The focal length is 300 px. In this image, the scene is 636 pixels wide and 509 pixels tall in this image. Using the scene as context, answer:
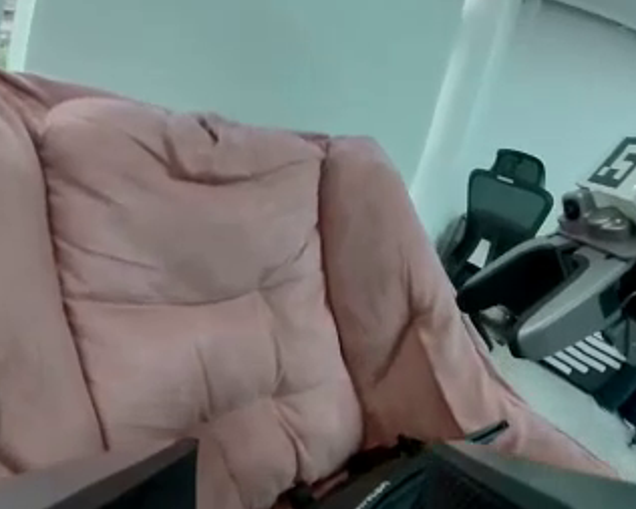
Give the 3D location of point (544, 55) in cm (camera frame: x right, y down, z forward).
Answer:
(191.9, -177.5, 208.1)

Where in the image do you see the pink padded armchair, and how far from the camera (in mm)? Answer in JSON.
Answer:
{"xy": [164, 268], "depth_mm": 297}

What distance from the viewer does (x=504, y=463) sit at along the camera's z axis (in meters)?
0.06

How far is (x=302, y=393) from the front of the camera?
0.40 meters

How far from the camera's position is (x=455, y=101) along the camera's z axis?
1.66 metres

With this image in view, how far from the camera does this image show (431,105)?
163.2cm

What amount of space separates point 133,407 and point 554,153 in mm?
3148

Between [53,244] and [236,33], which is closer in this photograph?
[53,244]

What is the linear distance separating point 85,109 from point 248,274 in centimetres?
25.7

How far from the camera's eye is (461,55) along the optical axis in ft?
5.19

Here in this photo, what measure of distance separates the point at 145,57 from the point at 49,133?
318mm

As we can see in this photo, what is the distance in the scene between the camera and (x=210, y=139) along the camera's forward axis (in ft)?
1.09

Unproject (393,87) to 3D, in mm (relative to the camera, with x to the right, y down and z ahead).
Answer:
(310, -698, 1192)

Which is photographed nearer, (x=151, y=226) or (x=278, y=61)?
(x=151, y=226)

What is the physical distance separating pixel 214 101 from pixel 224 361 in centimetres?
52.4

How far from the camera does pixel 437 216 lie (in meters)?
1.94

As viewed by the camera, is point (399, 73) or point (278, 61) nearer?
point (278, 61)

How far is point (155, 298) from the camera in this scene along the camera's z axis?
0.978 ft
